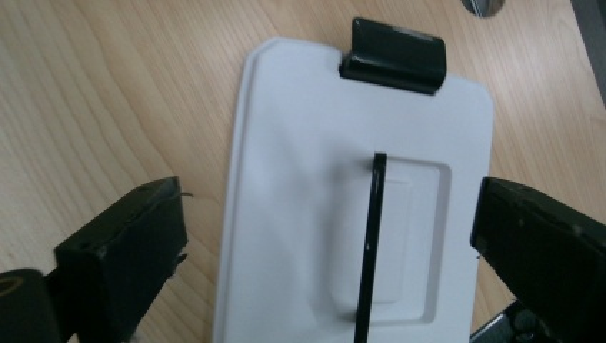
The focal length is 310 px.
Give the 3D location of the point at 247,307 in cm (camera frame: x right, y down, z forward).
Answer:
(-3.1, 7.8, 17.6)

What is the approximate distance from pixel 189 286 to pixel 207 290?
0.012 m

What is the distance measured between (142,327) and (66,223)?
0.250 feet

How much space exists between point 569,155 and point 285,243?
0.272 meters

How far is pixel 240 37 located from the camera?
0.198 meters

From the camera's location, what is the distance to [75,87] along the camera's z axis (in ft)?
0.572

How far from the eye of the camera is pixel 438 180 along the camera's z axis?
0.713 feet

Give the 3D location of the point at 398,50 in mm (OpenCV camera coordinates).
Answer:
(57, -72, 185)

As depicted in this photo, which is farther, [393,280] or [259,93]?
[393,280]

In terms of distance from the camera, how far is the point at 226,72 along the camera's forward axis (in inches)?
7.72

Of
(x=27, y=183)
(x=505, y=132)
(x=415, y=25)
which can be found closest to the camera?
(x=27, y=183)

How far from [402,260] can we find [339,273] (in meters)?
0.048

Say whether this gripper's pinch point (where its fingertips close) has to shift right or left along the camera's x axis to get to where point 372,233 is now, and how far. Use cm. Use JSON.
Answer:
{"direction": "right", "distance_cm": 2.9}

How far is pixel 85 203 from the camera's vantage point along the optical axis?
0.177 m

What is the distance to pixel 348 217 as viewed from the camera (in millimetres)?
193

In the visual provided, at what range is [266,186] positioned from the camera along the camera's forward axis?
177mm

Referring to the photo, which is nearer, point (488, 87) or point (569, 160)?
point (488, 87)

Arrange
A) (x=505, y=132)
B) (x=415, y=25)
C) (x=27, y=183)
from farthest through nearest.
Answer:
1. (x=505, y=132)
2. (x=415, y=25)
3. (x=27, y=183)

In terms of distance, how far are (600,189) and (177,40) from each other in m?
0.378

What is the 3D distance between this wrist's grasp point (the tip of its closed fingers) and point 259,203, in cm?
7.3

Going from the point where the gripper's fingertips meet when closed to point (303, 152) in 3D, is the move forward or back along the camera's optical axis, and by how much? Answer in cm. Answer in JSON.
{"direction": "forward", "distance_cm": 7.0}

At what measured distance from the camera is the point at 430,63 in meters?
0.191

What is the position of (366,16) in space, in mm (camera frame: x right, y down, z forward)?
(46, -110, 220)

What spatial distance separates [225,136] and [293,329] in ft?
0.410

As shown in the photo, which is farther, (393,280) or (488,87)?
(488,87)

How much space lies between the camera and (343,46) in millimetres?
216

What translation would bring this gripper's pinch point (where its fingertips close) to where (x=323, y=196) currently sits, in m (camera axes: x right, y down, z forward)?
(0.004, 0.009, 0.075)
